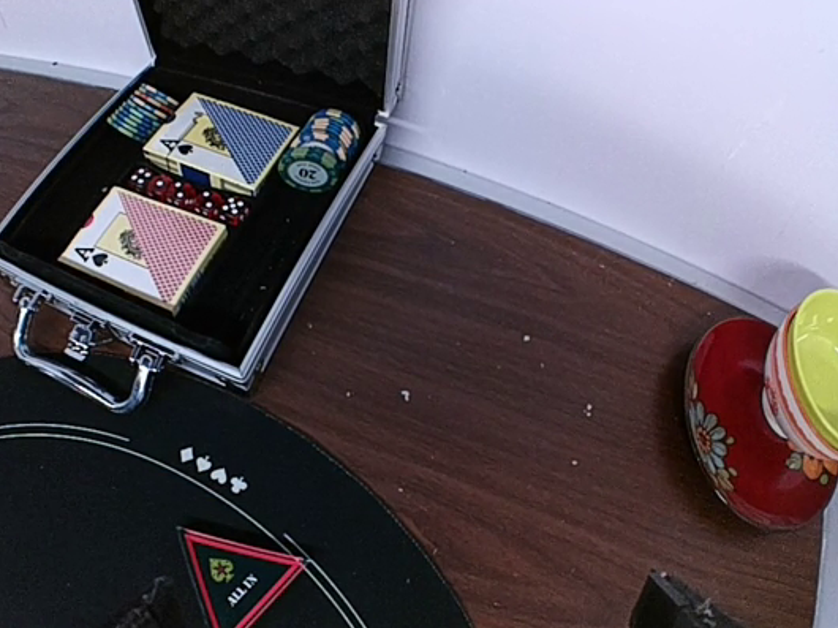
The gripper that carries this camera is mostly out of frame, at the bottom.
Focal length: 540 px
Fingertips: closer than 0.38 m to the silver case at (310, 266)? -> yes
